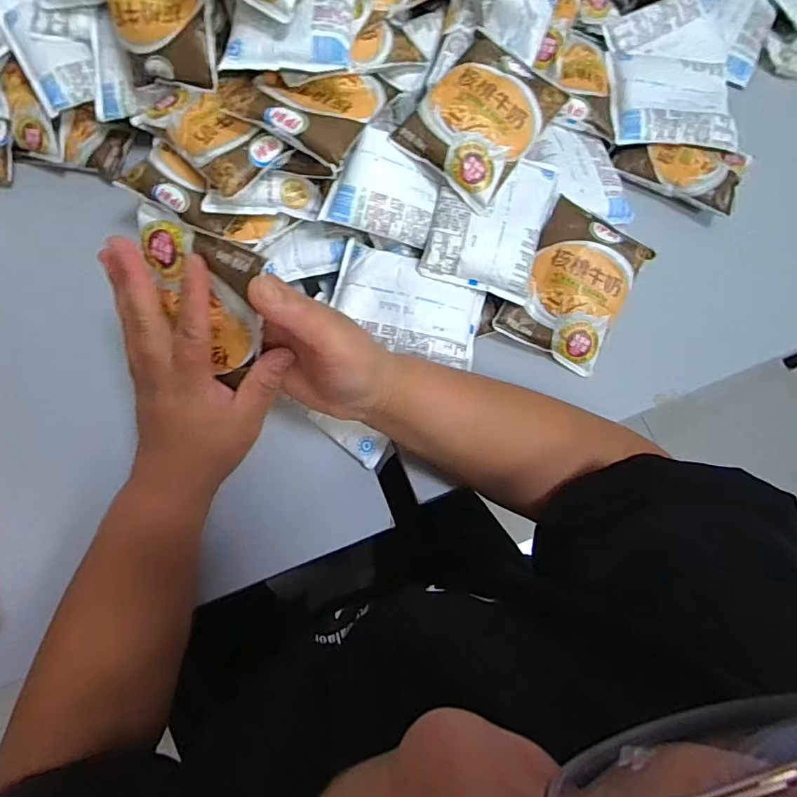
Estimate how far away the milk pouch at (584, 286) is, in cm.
45.8
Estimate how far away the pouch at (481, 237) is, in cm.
45.1
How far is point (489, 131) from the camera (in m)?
0.424
